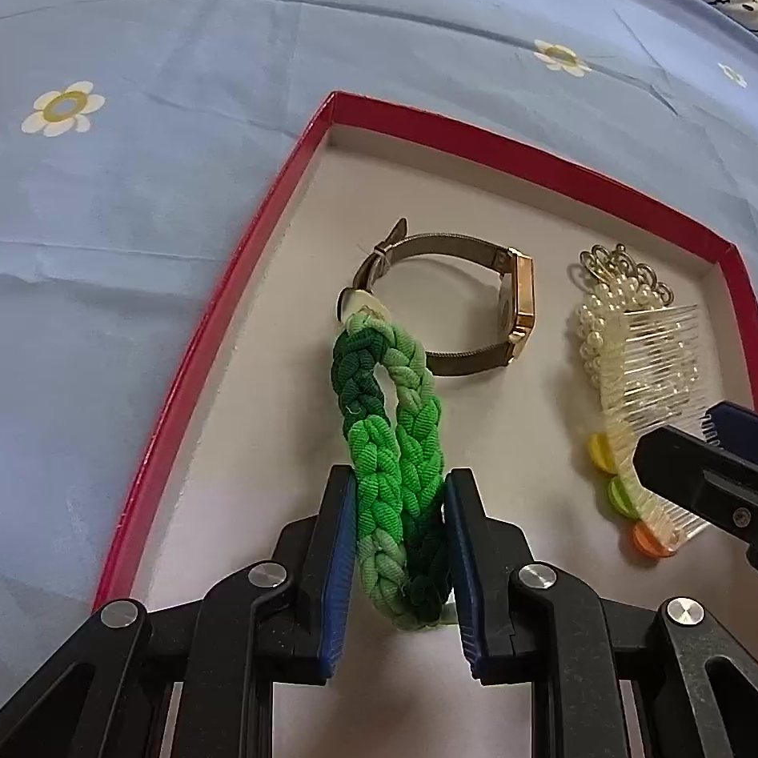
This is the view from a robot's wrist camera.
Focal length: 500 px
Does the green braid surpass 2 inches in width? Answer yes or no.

No.

